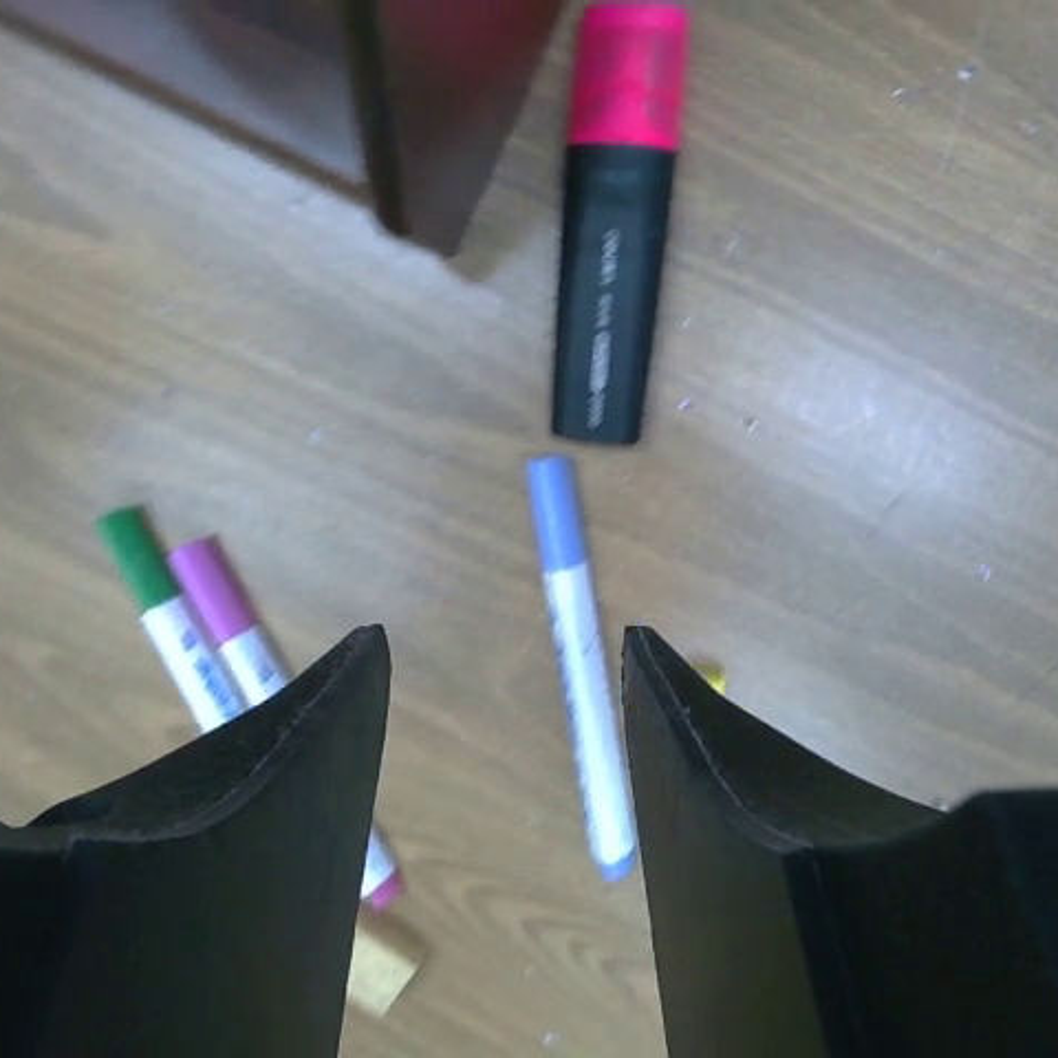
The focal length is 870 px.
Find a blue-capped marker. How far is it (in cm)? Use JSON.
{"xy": [567, 578], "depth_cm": 23.6}
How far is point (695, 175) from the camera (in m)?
0.221
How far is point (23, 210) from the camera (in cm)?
24.6
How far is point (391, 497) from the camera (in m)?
0.247
